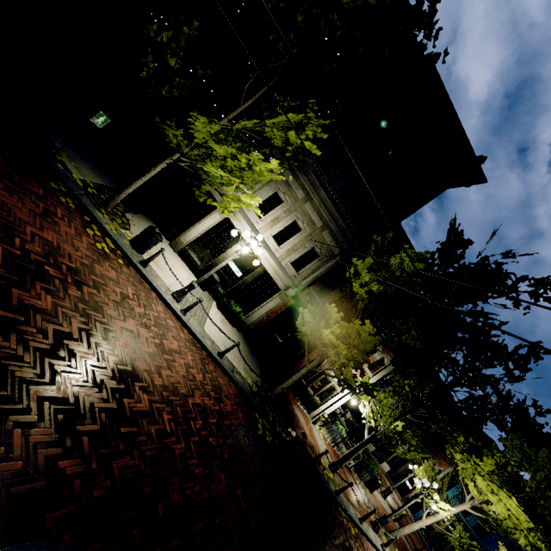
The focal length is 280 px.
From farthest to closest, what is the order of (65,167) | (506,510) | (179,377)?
1. (506,510)
2. (65,167)
3. (179,377)

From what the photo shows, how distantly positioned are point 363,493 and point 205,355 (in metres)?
14.0

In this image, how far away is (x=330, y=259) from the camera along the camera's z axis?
45.0ft

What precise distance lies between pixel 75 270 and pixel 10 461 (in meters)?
3.93

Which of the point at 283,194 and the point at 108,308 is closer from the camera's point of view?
the point at 108,308

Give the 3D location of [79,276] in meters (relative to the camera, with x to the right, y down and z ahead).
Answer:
(-4.24, 0.03, 5.96)

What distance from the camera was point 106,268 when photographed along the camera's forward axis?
7.11 metres

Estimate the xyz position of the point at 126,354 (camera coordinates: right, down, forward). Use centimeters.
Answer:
(-309, 164, 573)

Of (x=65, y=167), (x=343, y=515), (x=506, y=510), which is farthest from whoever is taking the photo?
(x=506, y=510)

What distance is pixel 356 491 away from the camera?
14.9 meters

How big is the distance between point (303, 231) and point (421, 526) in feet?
51.6

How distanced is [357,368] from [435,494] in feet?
27.8

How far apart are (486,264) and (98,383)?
34.9ft

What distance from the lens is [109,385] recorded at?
4836mm

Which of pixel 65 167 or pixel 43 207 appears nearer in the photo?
pixel 43 207

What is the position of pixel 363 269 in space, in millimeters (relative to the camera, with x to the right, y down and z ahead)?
(3341, -244, 10430)

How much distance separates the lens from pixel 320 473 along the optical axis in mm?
11398

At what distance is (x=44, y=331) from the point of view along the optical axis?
4367 millimetres

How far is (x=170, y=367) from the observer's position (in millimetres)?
6836

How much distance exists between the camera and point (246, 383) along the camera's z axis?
10.4m

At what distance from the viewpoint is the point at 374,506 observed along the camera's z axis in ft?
53.1

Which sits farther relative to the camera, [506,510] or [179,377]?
[506,510]

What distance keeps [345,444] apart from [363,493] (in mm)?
2637
